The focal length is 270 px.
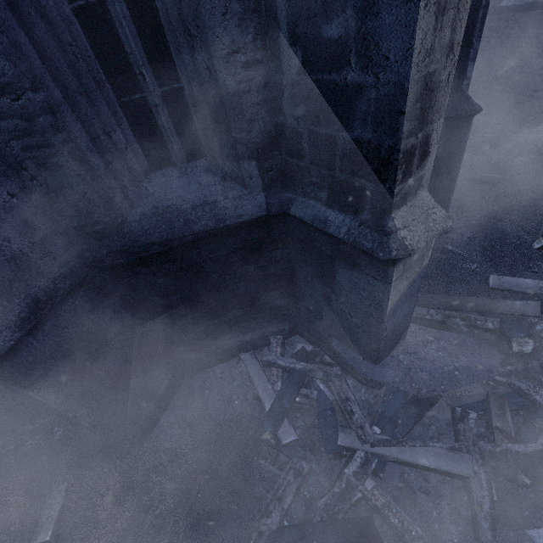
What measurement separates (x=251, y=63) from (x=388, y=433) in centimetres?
390

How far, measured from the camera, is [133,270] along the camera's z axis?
2.83 meters

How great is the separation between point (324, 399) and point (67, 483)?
10.6ft

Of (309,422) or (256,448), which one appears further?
(309,422)

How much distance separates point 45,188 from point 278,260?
7.79ft

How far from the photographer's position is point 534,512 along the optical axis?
8.23ft

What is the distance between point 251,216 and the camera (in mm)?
2930

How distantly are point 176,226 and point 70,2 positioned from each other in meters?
1.81

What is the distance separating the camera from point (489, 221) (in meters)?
5.70

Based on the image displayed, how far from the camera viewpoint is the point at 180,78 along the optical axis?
2404mm

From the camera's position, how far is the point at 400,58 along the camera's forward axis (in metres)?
1.48

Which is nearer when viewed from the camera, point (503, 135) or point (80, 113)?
point (80, 113)

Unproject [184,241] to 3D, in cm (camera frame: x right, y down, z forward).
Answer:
(-90, -31, 282)

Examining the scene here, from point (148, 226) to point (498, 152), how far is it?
8.97 metres

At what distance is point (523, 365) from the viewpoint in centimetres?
325

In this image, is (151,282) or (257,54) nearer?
(257,54)

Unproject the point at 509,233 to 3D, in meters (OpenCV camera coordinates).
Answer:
(4.02, -0.64, 4.59)

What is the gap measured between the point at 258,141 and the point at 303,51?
0.81 meters

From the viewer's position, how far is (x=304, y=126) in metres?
2.29

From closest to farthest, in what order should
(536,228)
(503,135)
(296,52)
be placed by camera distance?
(296,52) < (536,228) < (503,135)

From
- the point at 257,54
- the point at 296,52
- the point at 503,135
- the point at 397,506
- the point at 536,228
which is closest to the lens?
the point at 296,52

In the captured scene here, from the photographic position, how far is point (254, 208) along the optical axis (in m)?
2.92

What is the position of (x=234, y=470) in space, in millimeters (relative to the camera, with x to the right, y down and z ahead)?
(-414, 2231, 3045)
